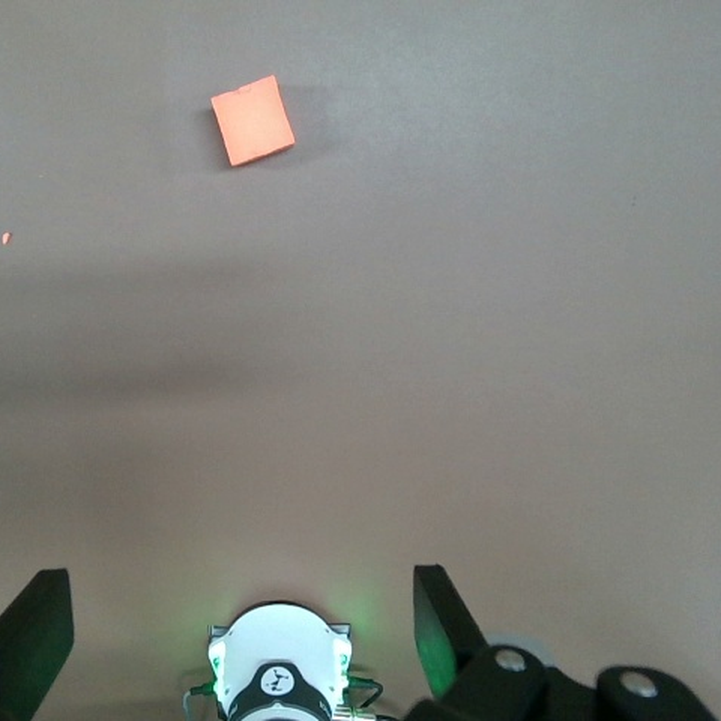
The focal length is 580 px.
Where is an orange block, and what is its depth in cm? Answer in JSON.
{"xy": [253, 120], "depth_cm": 53.1}
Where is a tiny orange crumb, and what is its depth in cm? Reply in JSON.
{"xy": [6, 236], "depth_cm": 60.6}
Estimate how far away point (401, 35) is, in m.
0.543
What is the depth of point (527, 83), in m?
0.554
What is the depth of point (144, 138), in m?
0.575
